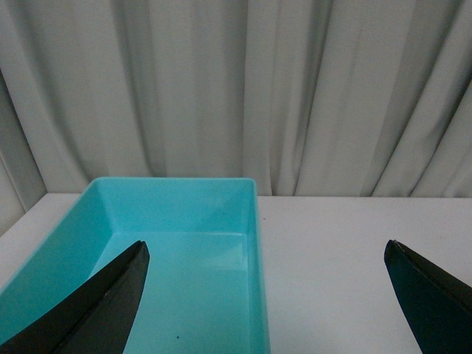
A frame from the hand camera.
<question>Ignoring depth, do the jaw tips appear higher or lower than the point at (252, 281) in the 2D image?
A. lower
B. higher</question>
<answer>B</answer>
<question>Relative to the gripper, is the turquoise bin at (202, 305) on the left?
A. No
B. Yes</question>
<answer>B</answer>
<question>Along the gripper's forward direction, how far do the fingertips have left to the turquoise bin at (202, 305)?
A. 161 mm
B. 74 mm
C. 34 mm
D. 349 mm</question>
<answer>A</answer>
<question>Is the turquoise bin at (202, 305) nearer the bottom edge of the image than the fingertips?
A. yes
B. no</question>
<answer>A</answer>
